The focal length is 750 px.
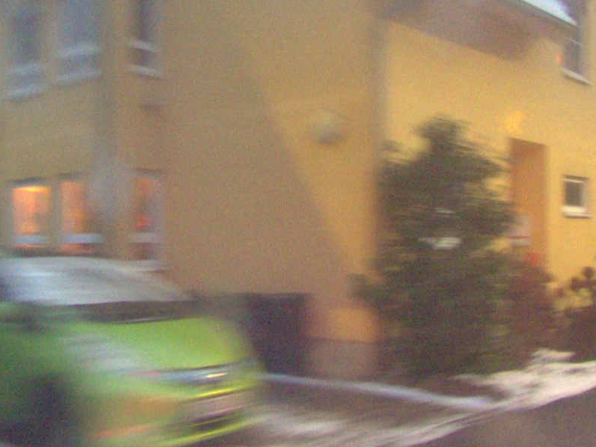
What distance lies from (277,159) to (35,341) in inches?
206

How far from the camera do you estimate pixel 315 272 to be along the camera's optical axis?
366 inches

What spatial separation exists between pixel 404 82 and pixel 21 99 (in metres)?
6.13

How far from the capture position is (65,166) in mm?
10924

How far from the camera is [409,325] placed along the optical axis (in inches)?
326

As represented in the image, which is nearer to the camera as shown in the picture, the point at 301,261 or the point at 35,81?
the point at 301,261

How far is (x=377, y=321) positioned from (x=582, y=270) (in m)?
6.26

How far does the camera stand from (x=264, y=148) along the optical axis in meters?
9.75

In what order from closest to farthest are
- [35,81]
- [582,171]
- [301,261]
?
1. [301,261]
2. [35,81]
3. [582,171]

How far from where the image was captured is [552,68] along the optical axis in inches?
512

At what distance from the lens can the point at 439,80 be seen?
10.2 meters

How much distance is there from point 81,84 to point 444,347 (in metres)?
6.16

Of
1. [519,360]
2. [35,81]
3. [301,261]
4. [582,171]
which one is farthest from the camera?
[582,171]

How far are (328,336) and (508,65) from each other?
4956 millimetres

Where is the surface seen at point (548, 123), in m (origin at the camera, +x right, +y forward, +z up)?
(3.78, 12.90, 1.48)

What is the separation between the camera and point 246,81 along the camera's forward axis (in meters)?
9.95

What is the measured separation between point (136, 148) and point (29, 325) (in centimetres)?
579

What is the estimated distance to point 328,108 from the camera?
357 inches

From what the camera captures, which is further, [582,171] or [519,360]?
[582,171]

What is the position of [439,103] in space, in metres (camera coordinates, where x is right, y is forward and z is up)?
(1.70, 10.12, 1.45)

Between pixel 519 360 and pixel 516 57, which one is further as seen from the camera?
pixel 516 57

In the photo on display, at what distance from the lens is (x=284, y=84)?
31.4 ft

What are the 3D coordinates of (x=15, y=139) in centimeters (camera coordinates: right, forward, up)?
(-464, 1177, 137)
